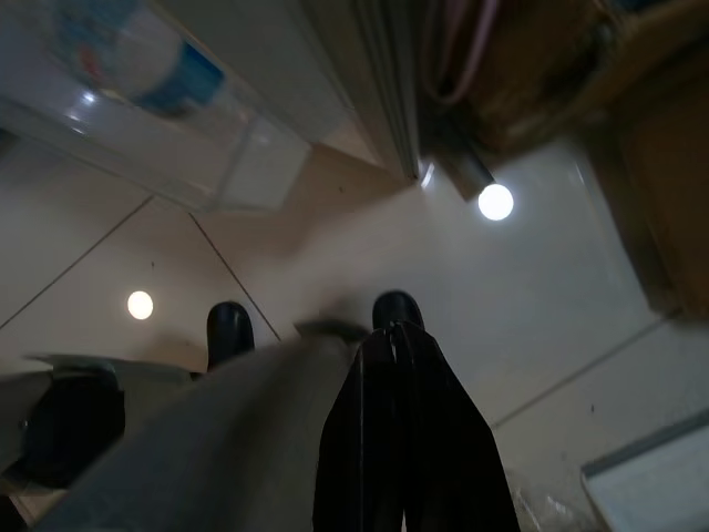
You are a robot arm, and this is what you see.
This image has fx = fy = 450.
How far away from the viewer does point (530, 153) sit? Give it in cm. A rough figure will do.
57 cm

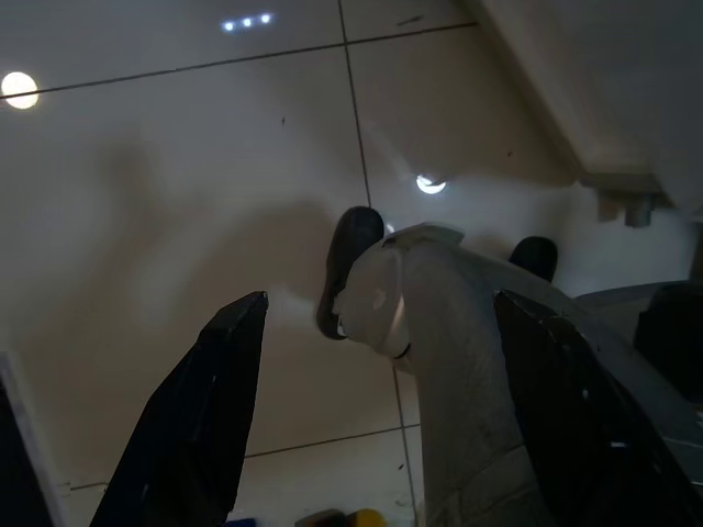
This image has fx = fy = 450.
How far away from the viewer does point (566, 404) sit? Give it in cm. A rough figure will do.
8 cm

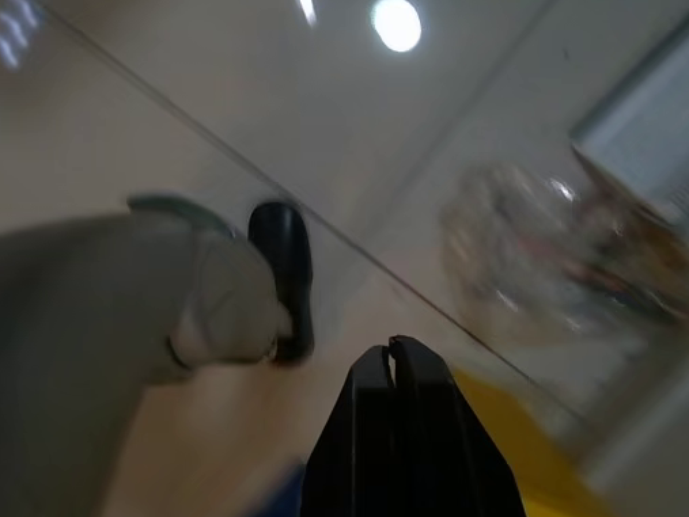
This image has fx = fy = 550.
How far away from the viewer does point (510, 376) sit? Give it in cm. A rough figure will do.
63 cm

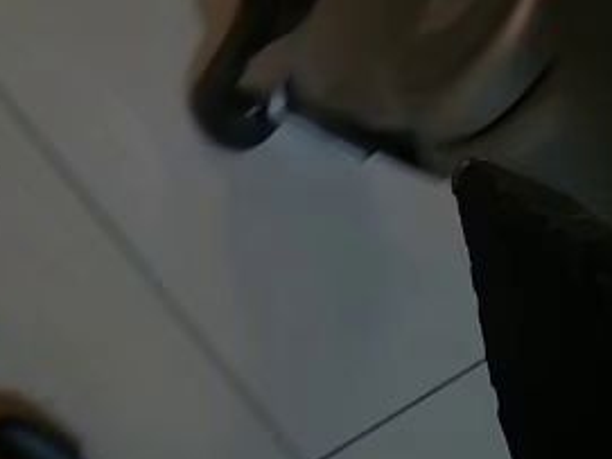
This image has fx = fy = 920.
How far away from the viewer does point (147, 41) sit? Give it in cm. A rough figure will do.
58 cm

